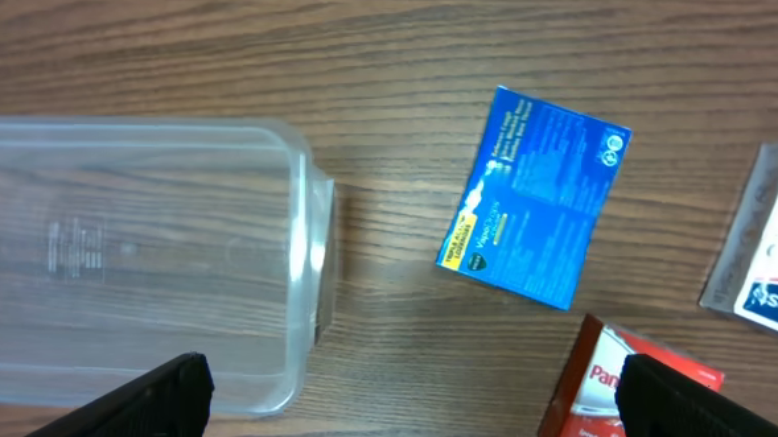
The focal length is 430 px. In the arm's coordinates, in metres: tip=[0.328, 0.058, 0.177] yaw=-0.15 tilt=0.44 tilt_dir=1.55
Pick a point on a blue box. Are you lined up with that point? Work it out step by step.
Blue box: pixel (551, 149)
Where the gripper would land: (427, 277)
Gap right in the picture ≈ 0.073 m
Gap up in the picture ≈ 0.078 m
Picture right, in the arm's axes = (cos(yaw), sin(yaw)) = (cos(-0.15), sin(-0.15)) = (0.989, -0.149)
Picture up, in the arm's axes = (-sin(yaw), cos(yaw)) = (0.149, 0.989)
Move = gap right × picture right + gap up × picture up = 0.073 × (0.989, -0.149) + 0.078 × (0.149, 0.989) = (0.084, 0.066) m
Target = tip + move = (0.328, 0.058) + (0.084, 0.066) = (0.412, 0.124) m
Distance to move = √(0.084² + 0.066²) = 0.107 m
Lined up (within 0.02 m)? 0.107 ≥ 0.02, so no
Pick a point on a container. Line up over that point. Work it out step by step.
Container: pixel (161, 215)
Where the gripper would land: (427, 277)
Gap right in the picture ≈ -0.186 m
Gap up in the picture ≈ 0.040 m
Picture right, in the arm's axes = (cos(yaw), sin(yaw)) = (cos(-0.15), sin(-0.15)) = (0.989, -0.149)
Picture up, in the arm's axes = (-sin(yaw), cos(yaw)) = (0.149, 0.989)
Move = gap right × picture right + gap up × picture up = -0.186 × (0.989, -0.149) + 0.040 × (0.149, 0.989) = (-0.178, 0.067) m
Target = tip + move = (0.328, 0.058) + (-0.178, 0.067) = (0.150, 0.125) m
Distance to move = √((-0.178)² + 0.067²) = 0.190 m
Already lined up (within 0.02 m)? 0.190 ≥ 0.02, so no
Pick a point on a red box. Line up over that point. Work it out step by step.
Red box: pixel (580, 432)
Where the gripper would land: (427, 277)
Gap right in the picture ≈ 0.089 m
Gap up in the picture ≈ -0.084 m
Picture right, in the arm's axes = (cos(yaw), sin(yaw)) = (cos(-0.15), sin(-0.15)) = (0.989, -0.149)
Picture up, in the arm's axes = (-sin(yaw), cos(yaw)) = (0.149, 0.989)
Move = gap right × picture right + gap up × picture up = 0.089 × (0.989, -0.149) + (-0.084) × (0.149, 0.989) = (0.076, -0.096) m
Target = tip + move = (0.328, 0.058) + (0.076, -0.096) = (0.404, -0.038) m
Distance to move = √(0.076² + (-0.096)²) = 0.122 m
Already lined up (within 0.02 m)? 0.122 ≥ 0.02, so no
